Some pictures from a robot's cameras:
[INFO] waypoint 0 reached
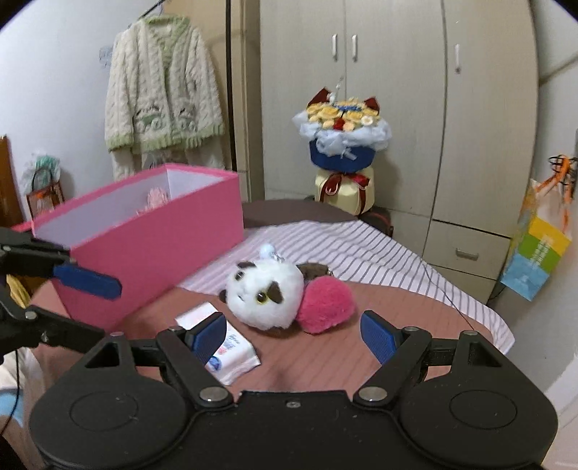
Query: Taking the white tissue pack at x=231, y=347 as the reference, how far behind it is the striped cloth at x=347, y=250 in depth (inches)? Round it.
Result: Approximately 8 inches.
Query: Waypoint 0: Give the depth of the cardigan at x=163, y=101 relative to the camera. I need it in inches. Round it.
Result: Approximately 35 inches.
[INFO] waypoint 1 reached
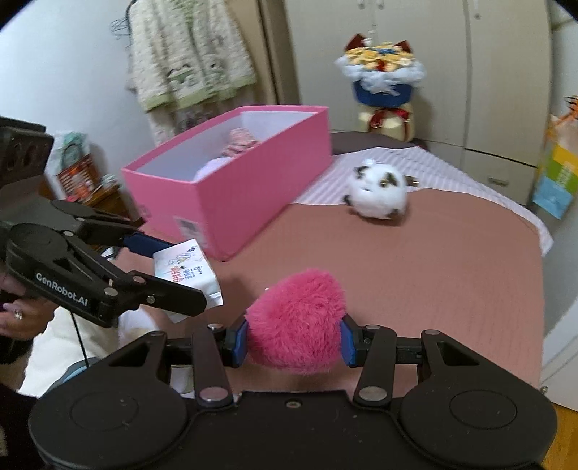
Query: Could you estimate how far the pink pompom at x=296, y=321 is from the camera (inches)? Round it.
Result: Approximately 5 inches.
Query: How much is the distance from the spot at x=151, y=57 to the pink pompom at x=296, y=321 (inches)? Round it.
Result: Approximately 45 inches.
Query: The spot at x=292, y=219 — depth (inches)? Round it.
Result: Approximately 14 inches.
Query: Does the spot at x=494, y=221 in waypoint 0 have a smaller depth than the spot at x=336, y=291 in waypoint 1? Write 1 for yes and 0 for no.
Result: 0
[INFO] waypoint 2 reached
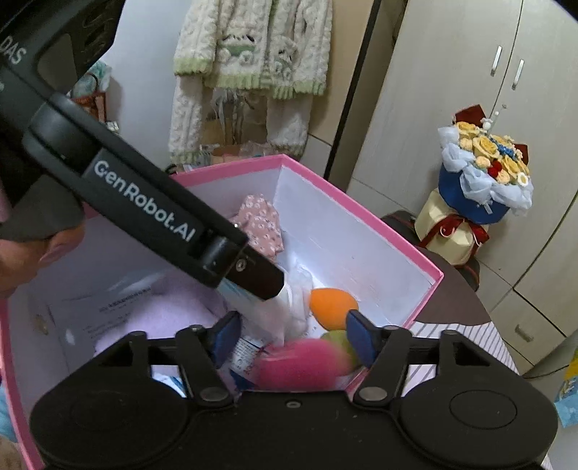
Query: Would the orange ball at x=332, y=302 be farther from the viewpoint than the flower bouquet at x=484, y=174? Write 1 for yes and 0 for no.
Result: 0
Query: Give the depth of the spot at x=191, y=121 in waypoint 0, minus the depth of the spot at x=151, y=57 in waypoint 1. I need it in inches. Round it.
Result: 13 inches.
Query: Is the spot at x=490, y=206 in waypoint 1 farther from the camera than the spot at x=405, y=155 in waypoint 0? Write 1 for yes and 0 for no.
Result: 0
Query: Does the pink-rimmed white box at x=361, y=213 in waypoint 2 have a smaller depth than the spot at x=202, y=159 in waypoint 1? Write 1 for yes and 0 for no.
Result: 1
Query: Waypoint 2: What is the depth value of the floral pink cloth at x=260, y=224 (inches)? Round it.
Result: Approximately 10 inches.
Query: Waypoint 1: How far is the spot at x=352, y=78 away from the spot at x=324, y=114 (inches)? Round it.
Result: Approximately 16 inches.
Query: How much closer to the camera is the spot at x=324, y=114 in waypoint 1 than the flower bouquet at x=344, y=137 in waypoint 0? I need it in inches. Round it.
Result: 10 inches.
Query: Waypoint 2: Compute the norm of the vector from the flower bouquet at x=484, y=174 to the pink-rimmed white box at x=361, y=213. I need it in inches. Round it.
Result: Approximately 15 inches.
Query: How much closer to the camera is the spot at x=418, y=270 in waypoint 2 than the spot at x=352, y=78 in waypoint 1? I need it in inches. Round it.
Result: 17 inches.
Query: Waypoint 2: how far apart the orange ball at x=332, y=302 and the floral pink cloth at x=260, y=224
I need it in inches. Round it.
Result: Approximately 4 inches.
